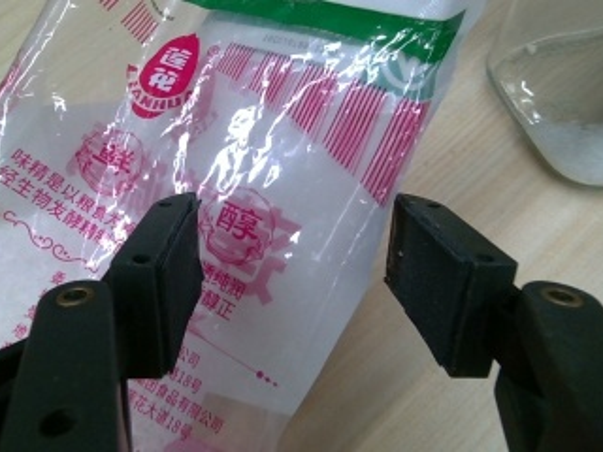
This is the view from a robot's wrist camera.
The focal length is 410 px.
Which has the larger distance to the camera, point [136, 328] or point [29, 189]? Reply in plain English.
Comparing point [29, 189] and point [136, 328], the more distant object is point [29, 189].
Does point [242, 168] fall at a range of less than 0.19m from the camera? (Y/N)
Y
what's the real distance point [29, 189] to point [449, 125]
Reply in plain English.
Point [29, 189] and point [449, 125] are 0.146m apart.
